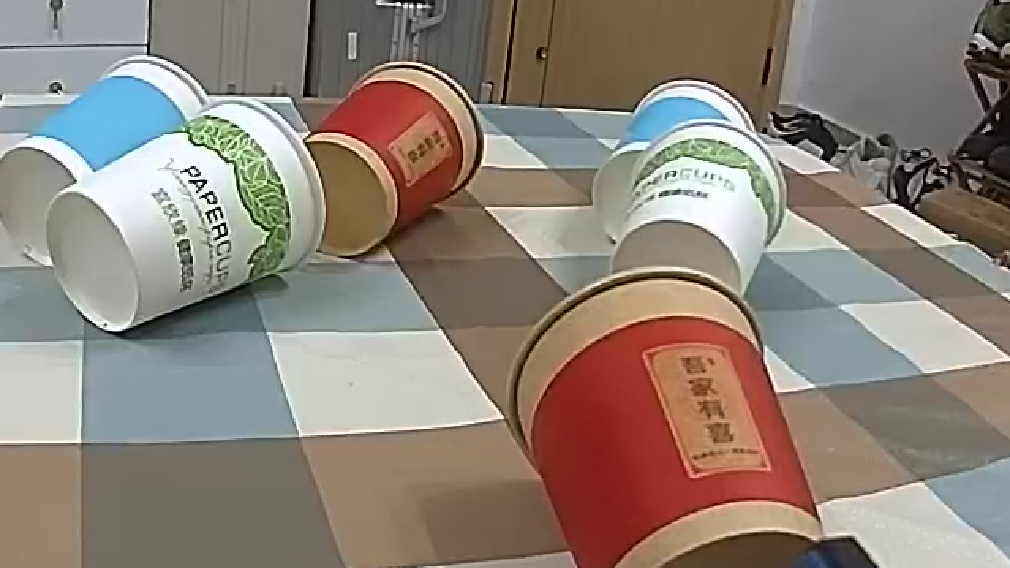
| farther object (the white cup @ 211,209 | the blue cup @ 149,94) | the blue cup |
| the red paper cup @ 650,423 depth from viewpoint | 8.1 in |
| the white cup @ 211,209 size along longest axis | 4.0 in |
| the white cup @ 211,209 span across | 2.3 in |
